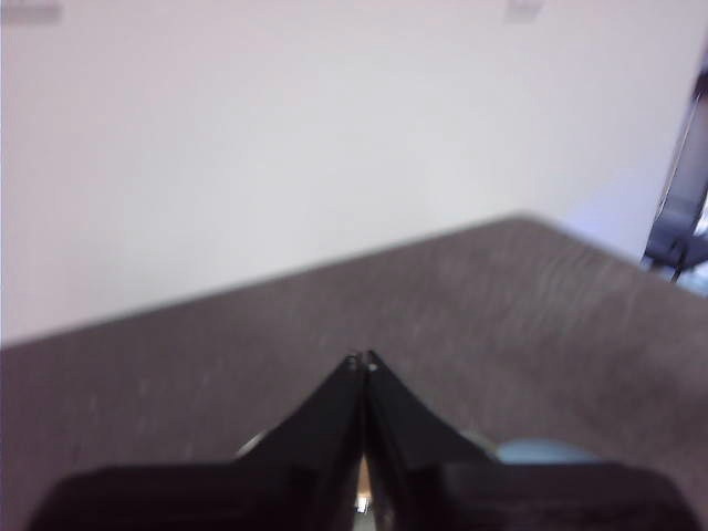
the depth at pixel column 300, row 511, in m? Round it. Around 0.06 metres
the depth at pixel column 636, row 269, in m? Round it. Around 1.01 metres
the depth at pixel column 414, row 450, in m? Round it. Around 0.08 metres
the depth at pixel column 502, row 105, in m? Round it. Around 1.08 metres
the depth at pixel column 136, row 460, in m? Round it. Around 0.58 metres
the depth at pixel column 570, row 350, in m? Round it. Around 0.78 metres
